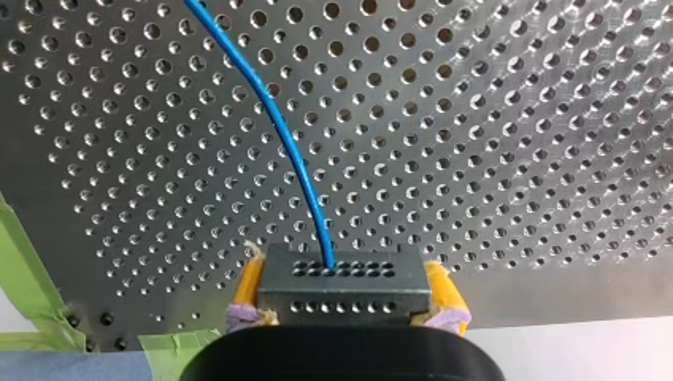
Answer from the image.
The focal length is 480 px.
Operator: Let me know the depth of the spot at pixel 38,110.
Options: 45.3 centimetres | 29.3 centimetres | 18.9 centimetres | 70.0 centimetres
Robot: 29.3 centimetres
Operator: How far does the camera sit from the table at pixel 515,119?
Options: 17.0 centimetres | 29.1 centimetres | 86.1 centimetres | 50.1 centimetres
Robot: 29.1 centimetres
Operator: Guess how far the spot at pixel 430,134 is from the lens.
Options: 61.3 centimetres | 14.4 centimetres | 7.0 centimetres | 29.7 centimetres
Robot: 29.7 centimetres
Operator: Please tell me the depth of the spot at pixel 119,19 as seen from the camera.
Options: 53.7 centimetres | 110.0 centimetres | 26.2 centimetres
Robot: 26.2 centimetres
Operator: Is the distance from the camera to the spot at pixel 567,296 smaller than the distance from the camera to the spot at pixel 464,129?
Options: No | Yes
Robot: No
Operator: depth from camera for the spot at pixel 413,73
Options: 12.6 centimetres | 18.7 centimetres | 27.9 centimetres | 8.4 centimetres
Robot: 27.9 centimetres
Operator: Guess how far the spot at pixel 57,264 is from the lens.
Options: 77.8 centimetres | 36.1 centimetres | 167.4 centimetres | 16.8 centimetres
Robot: 36.1 centimetres
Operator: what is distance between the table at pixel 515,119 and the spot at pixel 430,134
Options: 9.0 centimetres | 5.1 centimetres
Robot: 5.1 centimetres
